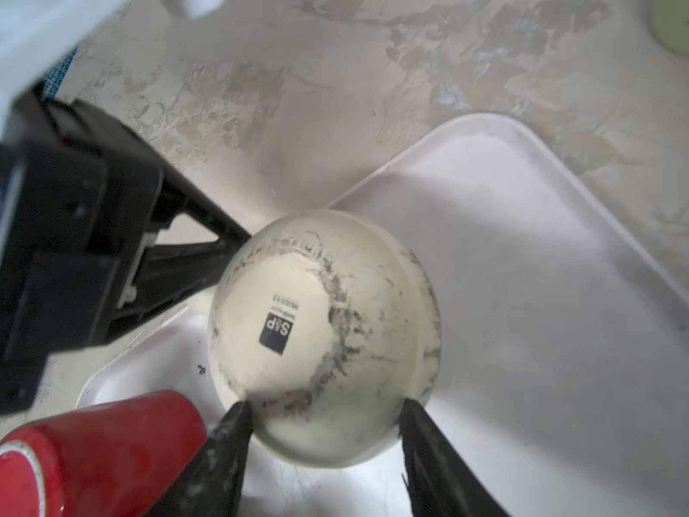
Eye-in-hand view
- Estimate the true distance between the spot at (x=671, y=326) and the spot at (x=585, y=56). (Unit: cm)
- 13.9 cm.
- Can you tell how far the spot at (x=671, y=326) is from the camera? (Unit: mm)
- 133 mm.
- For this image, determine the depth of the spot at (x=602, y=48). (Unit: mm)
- 169 mm.
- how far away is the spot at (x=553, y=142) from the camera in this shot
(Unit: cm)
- 16.7 cm.
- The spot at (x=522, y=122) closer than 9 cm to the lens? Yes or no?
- No.
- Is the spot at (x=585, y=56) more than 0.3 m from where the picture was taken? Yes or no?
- No.
